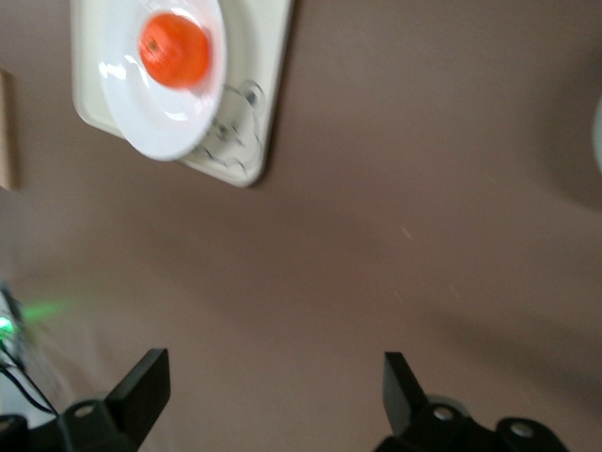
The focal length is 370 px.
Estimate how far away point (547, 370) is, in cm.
29.4
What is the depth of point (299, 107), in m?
0.37
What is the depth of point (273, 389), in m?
0.47
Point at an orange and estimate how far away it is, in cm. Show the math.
Location: (174, 49)
Edge pixels: (138, 50), (211, 50)
Apparent span = 211 − 138 = 73 px
Physical span ≈ 7.8 cm
Distance from the camera = focal length × physical span / apparent span = 370 × 7.8 / 73 = 39.5 cm
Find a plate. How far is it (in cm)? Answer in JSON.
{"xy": [150, 132], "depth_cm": 46.4}
